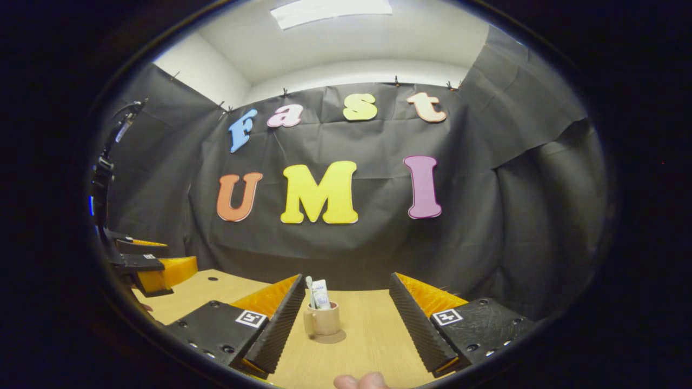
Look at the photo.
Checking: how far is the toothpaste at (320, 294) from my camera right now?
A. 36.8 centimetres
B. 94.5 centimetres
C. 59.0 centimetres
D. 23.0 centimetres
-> A
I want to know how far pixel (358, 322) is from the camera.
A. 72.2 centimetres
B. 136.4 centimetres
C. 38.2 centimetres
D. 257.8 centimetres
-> C
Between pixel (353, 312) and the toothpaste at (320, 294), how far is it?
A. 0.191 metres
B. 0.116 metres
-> A
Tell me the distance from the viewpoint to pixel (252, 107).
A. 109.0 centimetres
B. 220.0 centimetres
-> A
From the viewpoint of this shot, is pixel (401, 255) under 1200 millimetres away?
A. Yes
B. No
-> A
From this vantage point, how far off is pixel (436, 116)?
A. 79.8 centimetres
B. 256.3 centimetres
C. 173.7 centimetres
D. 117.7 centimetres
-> A
